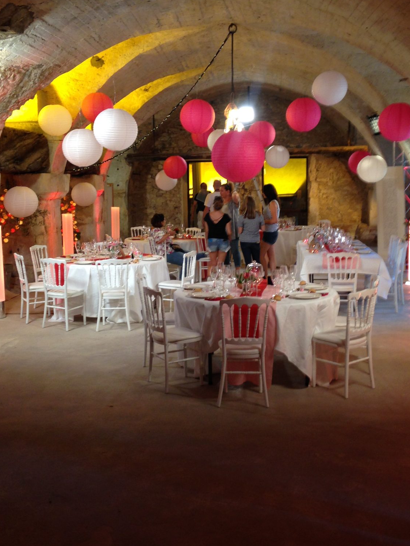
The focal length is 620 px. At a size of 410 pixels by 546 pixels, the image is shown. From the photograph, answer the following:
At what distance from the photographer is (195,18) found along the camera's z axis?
8252mm

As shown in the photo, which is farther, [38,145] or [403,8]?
[38,145]

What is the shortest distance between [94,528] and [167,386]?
2.03 m

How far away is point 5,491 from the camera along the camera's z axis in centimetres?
354

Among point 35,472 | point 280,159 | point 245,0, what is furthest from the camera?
point 280,159

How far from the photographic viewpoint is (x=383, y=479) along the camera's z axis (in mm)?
3578

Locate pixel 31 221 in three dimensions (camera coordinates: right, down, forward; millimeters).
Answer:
(-3102, -919, 11060)

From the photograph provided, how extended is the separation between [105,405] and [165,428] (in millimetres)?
679

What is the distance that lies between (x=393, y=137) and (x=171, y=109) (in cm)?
969

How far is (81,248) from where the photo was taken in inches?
373

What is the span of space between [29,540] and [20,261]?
5.41 m

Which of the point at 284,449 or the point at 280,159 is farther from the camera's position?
the point at 280,159

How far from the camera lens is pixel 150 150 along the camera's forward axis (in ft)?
54.3

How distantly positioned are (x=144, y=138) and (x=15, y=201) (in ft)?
19.3

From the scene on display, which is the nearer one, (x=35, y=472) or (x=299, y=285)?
(x=35, y=472)

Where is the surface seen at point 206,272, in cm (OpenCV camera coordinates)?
(2, -1, 992)

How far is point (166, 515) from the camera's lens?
323cm

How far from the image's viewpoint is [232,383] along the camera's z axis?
17.1 ft

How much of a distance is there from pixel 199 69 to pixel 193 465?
34.7ft

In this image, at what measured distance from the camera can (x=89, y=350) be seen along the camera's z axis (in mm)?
6449

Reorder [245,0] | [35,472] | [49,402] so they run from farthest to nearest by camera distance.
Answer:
[245,0] → [49,402] → [35,472]

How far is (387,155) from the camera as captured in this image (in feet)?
39.1

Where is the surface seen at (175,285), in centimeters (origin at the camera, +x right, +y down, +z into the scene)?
(-37, 16, 780)
